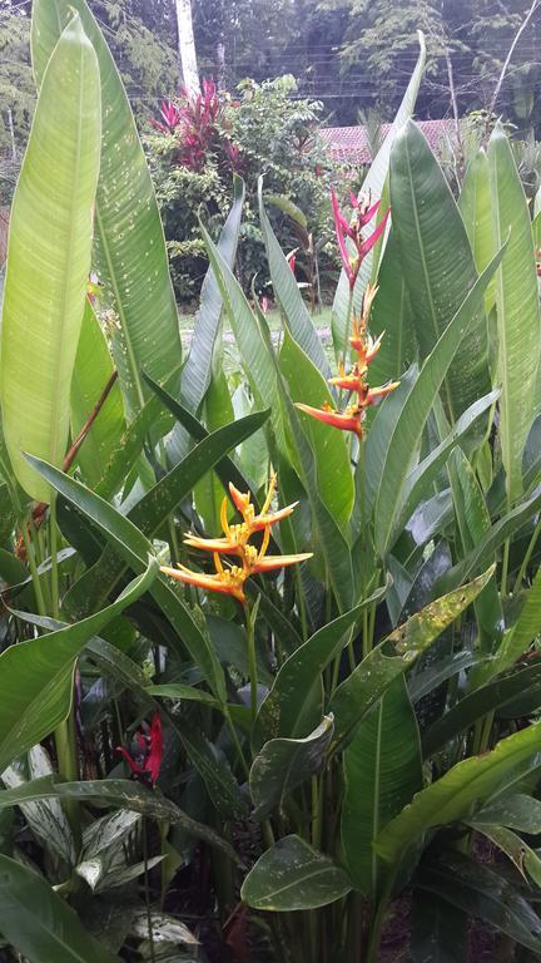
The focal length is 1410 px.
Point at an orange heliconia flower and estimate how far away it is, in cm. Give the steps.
Location: (356, 378)
Edges: (342, 430), (376, 287)
Span in the image = sqrt((376 - 342)^2 + (430 - 287)^2) = 147 px
Physical span ≈ 25.9 cm
Distance = focal length * physical span / span in the image = 1410 * 25.9 / 147 = 248.4 cm
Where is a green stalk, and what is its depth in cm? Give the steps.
Location: (69, 724)
Edges: (54, 498), (79, 839)
Span in the image = sqrt((79 - 54)^2 + (839 - 498)^2) = 342 px
Physical span ≈ 66.8 cm
Distance = focal length * physical span / span in the image = 1410 * 66.8 / 342 = 275.4 cm
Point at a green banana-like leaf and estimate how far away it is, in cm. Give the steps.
Location: (377, 191)
Edges: (337, 356), (420, 30)
Span in the image = sqrt((420 - 337)^2 + (356 - 30)^2) = 336 px
Physical span ≈ 81.8 cm
Distance = focal length * physical span / span in the image = 1410 * 81.8 / 336 = 343.3 cm
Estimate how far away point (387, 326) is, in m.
3.17
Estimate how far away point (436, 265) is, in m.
2.85
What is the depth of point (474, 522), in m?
2.86
